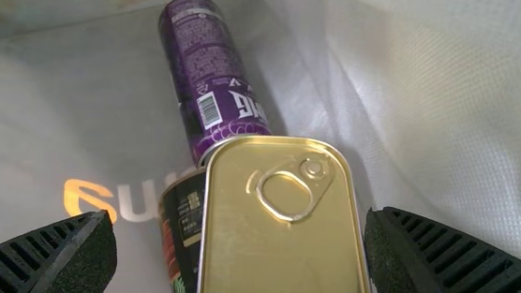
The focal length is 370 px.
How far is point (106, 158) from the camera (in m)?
0.280
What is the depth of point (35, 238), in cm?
9.3
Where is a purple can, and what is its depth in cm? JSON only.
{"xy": [213, 74], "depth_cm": 26.0}
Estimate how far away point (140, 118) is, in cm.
29.5
